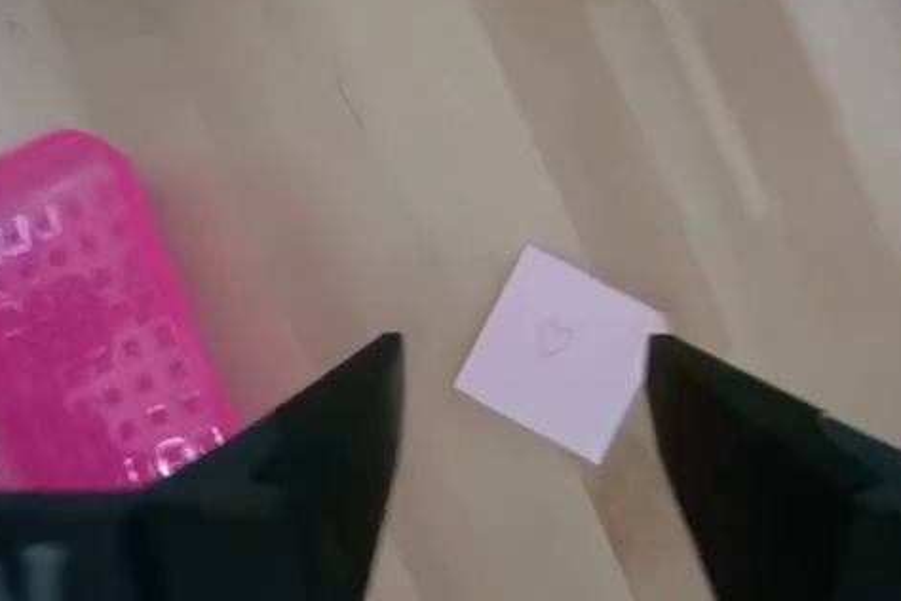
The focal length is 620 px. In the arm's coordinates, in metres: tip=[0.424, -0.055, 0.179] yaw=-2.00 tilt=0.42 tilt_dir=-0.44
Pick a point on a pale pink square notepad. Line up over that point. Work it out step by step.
Pale pink square notepad: pixel (555, 362)
Going straight down, the gripper lands at: (497, 322)
Error right in the picture ≈ 0.027 m
Error up in the picture ≈ -0.018 m
Picture right, in the arm's axes = (cos(yaw), sin(yaw)) = (cos(-2.00), sin(-2.00)) = (-0.416, -0.909)
Picture up, in the arm's axes = (-sin(yaw), cos(yaw)) = (0.909, -0.416)
Move = error right · picture right + error up · picture up = 0.027 · (-0.416, -0.909) + (-0.018) · (0.909, -0.416) = (-0.028, -0.017) m
Target = tip + move = (0.424, -0.055) + (-0.028, -0.017) = (0.396, -0.072) m
Length of the move = √((-0.028)² + (-0.017)²) = 0.033 m
Already lined up (within 0.02 m)? 0.033 ≥ 0.02, so no
